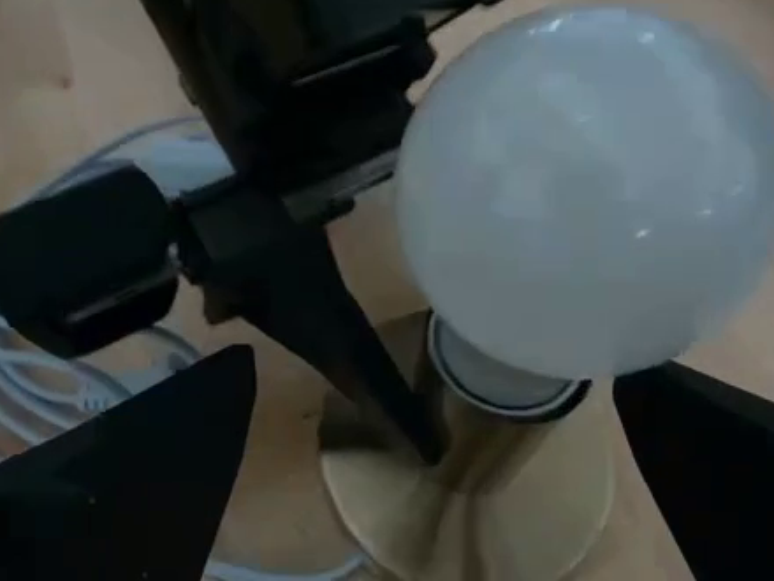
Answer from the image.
For the jaws to reach the white globe near [593, 169], they need to travel 1.7 centimetres right, 4.2 centimetres up and 2.4 centimetres back.
